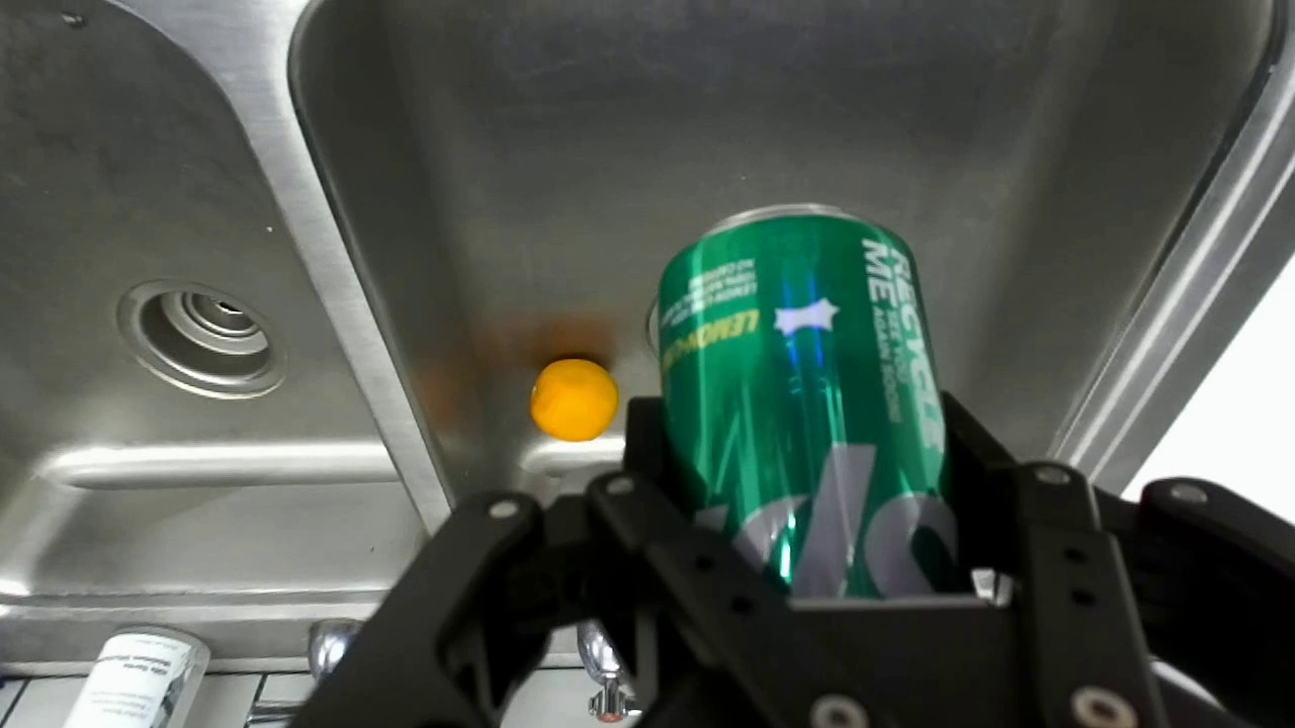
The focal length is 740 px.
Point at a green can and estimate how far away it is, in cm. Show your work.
Position in the image: (797, 370)
Edges: (666, 420), (938, 390)
Apparent span = √((938 − 666)² + (420 − 390)²) = 274 px
Real span ≈ 5.2 cm
Distance = focal length × real span / apparent span = 740 × 5.2 / 274 = 14.0 cm
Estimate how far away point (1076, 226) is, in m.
0.382
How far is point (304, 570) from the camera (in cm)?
55.0
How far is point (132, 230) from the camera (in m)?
0.464
